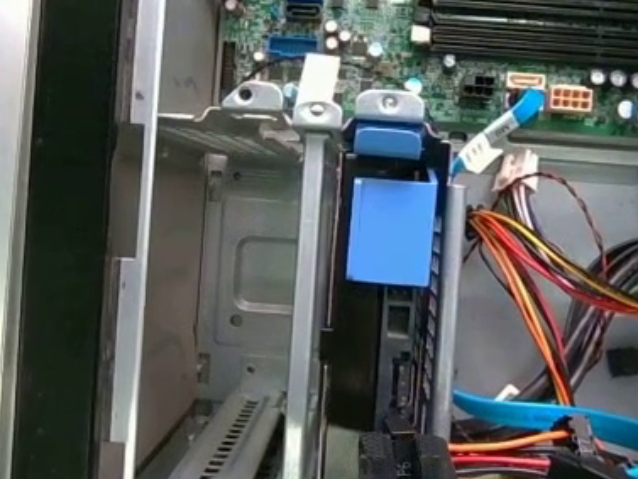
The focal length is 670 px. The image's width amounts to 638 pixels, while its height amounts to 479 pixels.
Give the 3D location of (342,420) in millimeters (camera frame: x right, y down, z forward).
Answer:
(6, 47, 178)

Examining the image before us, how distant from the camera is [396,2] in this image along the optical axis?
304 millimetres

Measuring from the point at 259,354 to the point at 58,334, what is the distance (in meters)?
0.179

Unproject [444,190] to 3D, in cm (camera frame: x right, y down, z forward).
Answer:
(3.4, -1.3, 17.8)

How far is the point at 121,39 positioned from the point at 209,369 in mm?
208

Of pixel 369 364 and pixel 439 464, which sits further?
pixel 369 364

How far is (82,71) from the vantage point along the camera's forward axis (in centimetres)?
15.7

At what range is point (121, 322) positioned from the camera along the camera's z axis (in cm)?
16.6

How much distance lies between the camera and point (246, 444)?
25.8cm

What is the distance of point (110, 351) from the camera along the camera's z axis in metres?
0.164

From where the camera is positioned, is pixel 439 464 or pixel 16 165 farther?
pixel 16 165

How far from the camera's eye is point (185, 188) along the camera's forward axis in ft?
0.958

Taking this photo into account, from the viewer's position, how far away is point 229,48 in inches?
12.12

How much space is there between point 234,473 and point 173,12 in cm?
16.7

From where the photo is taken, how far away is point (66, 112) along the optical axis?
0.157 m

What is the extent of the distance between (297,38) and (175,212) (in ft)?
0.319

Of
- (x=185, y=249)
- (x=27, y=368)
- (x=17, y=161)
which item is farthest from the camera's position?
(x=17, y=161)

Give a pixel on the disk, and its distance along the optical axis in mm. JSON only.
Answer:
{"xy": [385, 302], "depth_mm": 175}
